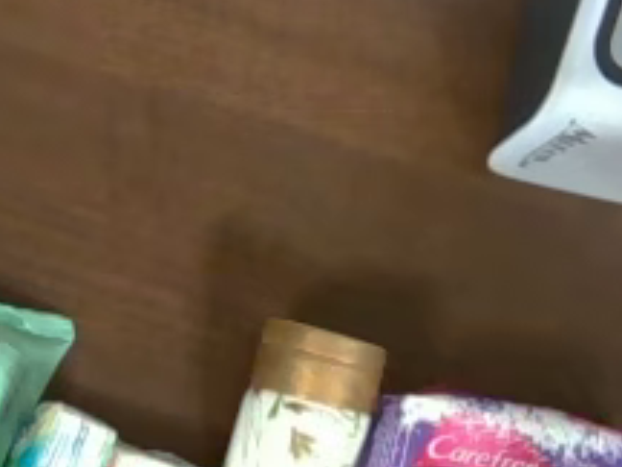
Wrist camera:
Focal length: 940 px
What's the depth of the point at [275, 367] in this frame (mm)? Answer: About 352 mm.
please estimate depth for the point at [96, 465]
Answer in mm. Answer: About 324 mm.
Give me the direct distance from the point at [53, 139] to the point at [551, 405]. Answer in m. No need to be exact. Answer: About 0.24 m.
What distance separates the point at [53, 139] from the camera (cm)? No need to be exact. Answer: About 38 cm.
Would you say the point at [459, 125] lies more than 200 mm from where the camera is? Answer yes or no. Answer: Yes.
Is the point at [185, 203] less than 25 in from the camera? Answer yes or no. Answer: Yes.
